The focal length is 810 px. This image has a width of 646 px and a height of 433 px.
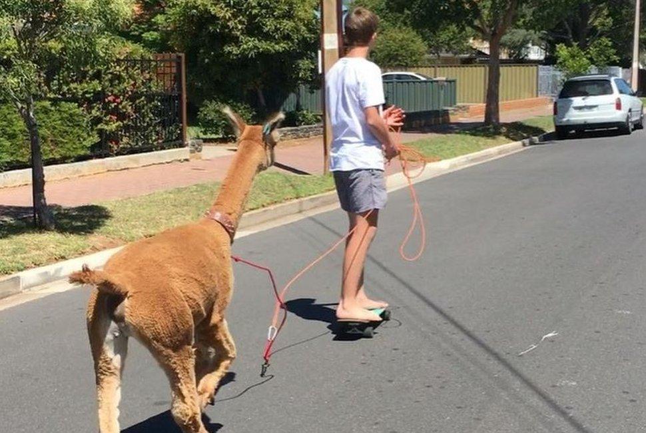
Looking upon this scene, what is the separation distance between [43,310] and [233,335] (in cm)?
194

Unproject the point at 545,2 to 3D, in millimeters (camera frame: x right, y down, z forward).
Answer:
(6112, -5874, 22203)

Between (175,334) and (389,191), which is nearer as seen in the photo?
(175,334)

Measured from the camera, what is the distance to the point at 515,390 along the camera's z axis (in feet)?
15.9

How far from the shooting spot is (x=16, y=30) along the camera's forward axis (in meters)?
8.45

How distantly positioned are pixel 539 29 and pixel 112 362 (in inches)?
874

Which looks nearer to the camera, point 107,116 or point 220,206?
point 220,206

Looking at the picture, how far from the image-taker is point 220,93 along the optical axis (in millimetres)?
21078

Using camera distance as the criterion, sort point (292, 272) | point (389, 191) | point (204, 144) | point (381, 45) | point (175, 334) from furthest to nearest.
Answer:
point (381, 45) → point (204, 144) → point (389, 191) → point (292, 272) → point (175, 334)

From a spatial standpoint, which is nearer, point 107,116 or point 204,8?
point 107,116

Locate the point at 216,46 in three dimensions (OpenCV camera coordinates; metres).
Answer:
(-2.70, -4.28, 20.42)

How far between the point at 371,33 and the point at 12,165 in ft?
29.7

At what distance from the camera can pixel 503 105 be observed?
3500cm

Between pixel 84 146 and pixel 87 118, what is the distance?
577 millimetres

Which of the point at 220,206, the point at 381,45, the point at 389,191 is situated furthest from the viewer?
the point at 381,45

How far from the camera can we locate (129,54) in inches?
619

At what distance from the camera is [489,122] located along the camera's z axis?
79.8 feet

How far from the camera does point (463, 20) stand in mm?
22641

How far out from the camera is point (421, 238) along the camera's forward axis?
9539 millimetres

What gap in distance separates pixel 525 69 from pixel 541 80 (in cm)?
231

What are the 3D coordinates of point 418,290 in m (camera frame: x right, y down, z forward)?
(0.85, 0.66, 7.18)

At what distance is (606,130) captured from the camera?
2538 cm

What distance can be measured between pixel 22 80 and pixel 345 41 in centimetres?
391
